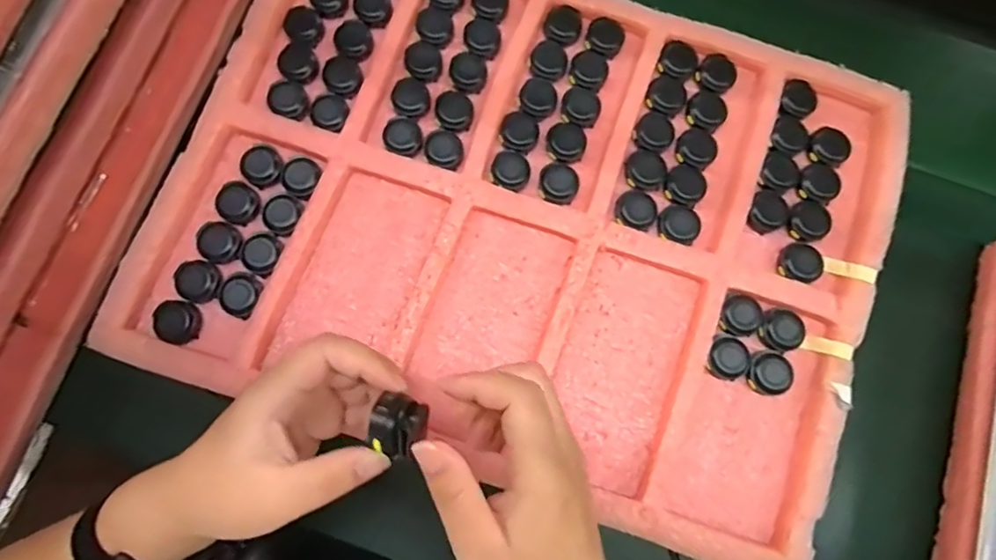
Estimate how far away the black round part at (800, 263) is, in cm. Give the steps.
Edge pixels: (776, 262), (823, 262)
True size ≈ 3.4 cm
Size in pixels = 823 - 776 = 47 px
Focal length ≈ 560 px
Depth = focal length · true size / size in pixels = 560 · 3.4 / 47 = 40.5 cm
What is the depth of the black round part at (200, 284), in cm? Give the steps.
Edge pixels: (173, 279), (222, 279)
True size ≈ 3.4 cm
Size in pixels = 222 - 173 = 49 px
Depth = focal length · true size / size in pixels = 560 · 3.4 / 49 = 38.9 cm
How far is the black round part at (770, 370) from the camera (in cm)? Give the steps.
Edge pixels: (747, 375), (794, 375)
True size ≈ 3.3 cm
Size in pixels = 794 - 747 = 47 px
Depth = focal length · true size / size in pixels = 560 · 3.3 / 47 = 39.3 cm
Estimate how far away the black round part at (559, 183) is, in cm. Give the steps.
Edge pixels: (559, 162), (559, 204)
True size ≈ 3.1 cm
Size in pixels = 204 - 162 = 42 px
Depth = focal length · true size / size in pixels = 560 · 3.1 / 42 = 41.3 cm
